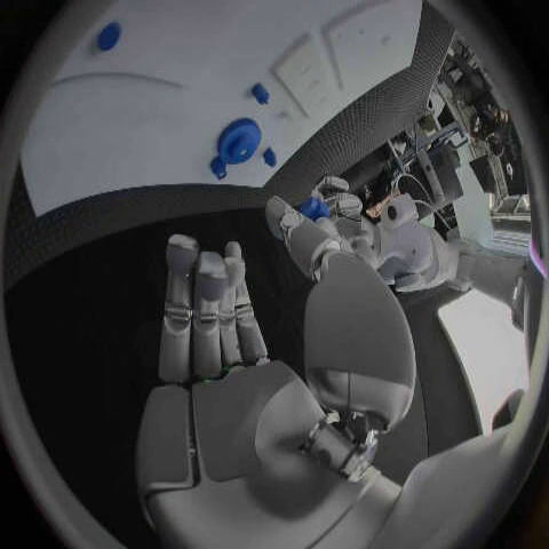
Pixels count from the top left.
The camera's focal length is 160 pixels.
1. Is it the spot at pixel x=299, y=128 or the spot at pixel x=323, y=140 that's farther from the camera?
spot at pixel x=323, y=140
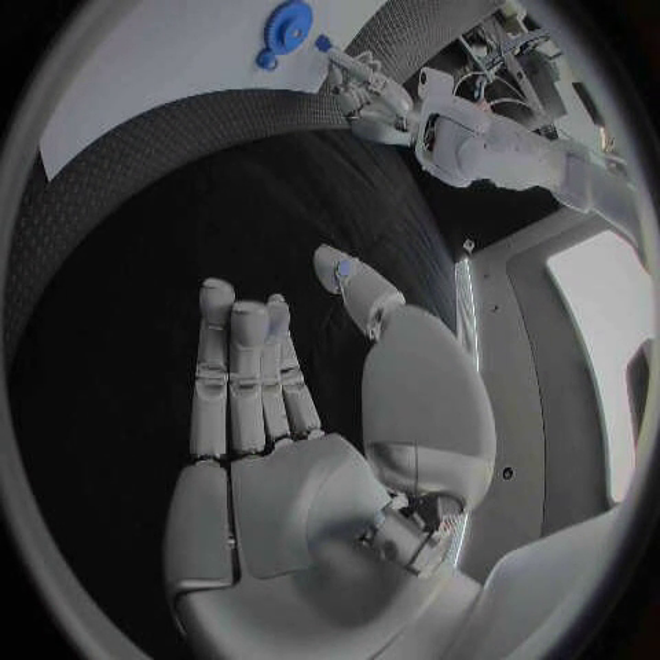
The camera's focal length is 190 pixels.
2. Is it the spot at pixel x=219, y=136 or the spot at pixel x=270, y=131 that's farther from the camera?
spot at pixel x=270, y=131
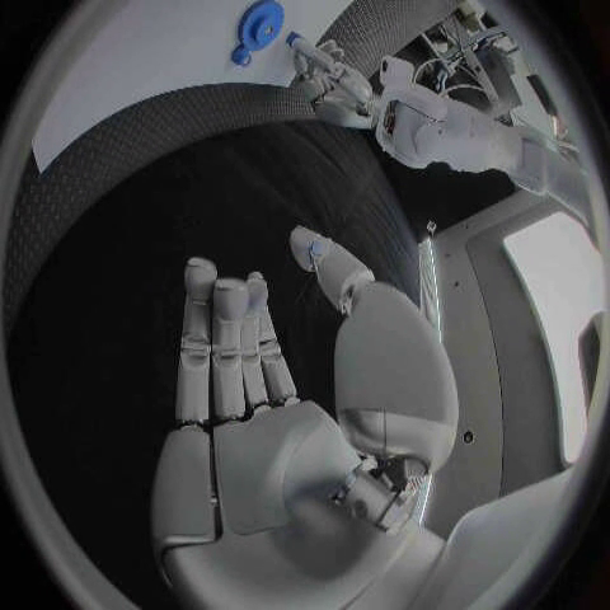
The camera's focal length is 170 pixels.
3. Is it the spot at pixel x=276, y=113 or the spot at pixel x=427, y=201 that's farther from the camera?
spot at pixel x=427, y=201
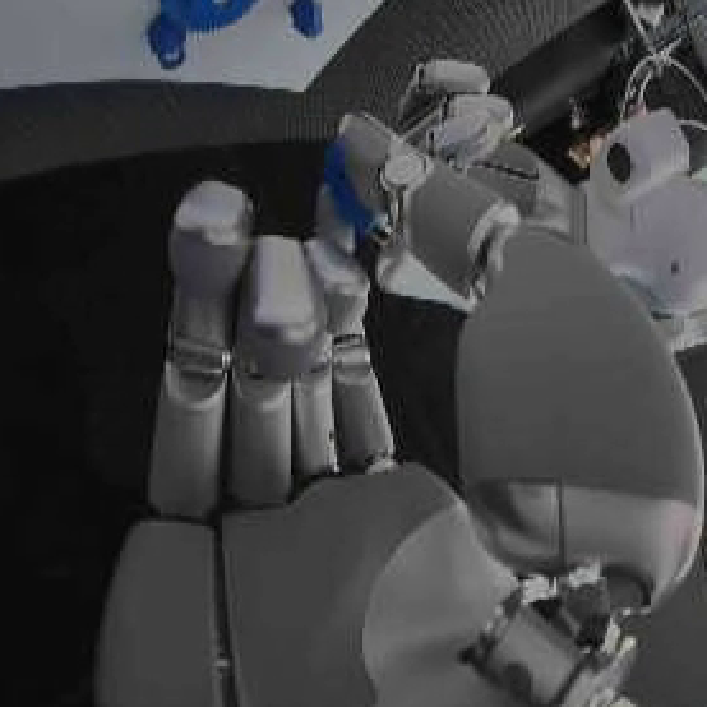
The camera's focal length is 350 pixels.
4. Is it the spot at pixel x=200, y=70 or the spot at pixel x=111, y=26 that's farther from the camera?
spot at pixel x=200, y=70
